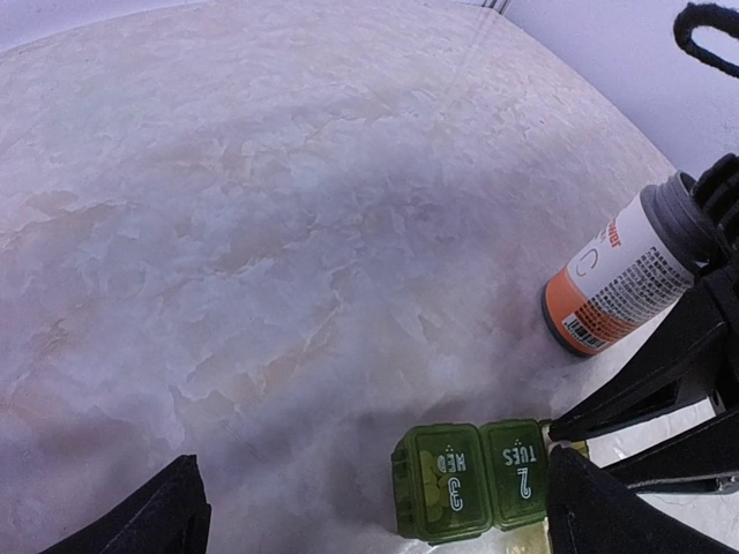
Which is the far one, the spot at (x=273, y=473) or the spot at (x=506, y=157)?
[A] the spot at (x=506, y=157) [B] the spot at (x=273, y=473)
A
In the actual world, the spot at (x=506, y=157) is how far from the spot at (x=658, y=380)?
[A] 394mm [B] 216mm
B
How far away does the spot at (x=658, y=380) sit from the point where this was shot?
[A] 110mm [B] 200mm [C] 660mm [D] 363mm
A
